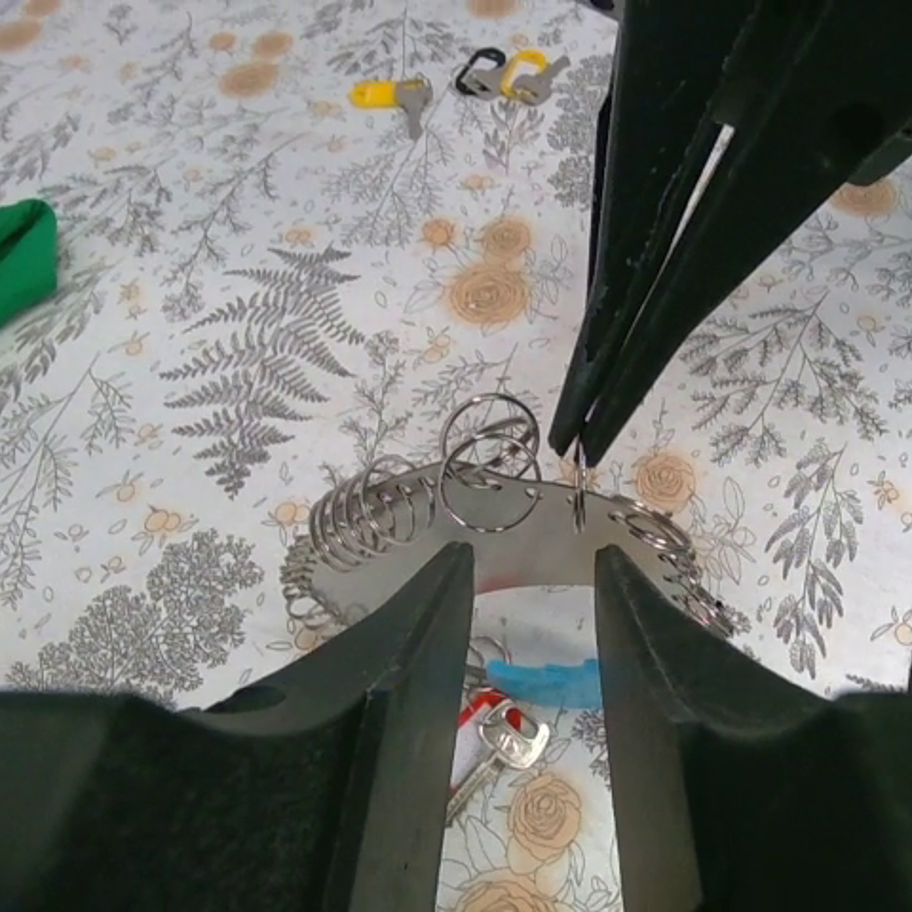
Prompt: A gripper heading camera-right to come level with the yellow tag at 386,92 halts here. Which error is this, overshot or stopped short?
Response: overshot

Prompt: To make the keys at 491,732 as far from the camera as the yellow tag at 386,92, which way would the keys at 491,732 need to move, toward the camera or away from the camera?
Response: away from the camera

